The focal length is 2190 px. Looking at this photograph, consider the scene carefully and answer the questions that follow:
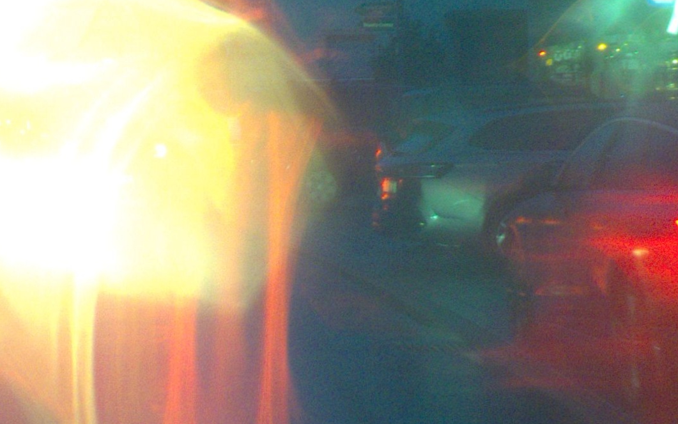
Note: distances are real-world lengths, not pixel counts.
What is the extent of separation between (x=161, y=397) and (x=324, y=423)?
1.15 m

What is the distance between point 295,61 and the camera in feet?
166

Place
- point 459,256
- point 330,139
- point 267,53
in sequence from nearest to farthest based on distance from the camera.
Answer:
1. point 459,256
2. point 330,139
3. point 267,53

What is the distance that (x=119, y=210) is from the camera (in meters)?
31.8

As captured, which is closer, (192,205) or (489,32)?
(192,205)

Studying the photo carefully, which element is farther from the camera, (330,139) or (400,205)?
(330,139)

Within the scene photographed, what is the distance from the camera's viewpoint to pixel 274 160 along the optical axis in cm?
3094

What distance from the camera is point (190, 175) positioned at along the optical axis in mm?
32037

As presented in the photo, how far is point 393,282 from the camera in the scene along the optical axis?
18794 millimetres

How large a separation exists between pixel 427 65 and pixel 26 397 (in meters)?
37.4

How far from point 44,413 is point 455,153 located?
8.70 meters

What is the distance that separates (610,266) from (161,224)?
2059 centimetres

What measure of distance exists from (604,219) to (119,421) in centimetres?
266

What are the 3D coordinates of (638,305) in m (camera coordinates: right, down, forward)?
(1.47, 0.46, 10.83)

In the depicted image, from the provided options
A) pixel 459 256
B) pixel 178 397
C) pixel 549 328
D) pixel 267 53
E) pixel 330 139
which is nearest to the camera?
pixel 178 397

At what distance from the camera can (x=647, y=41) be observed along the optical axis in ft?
114

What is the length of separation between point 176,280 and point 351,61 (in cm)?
1948

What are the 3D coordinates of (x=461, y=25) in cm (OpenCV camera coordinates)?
(284, -430, 5078)

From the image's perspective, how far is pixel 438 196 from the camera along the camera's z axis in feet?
62.4

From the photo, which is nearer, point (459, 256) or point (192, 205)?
point (459, 256)

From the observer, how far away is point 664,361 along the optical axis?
33.0 feet

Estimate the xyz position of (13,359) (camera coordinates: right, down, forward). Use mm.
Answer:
(-1933, 872, 12995)

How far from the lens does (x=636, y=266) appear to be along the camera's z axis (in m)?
10.6
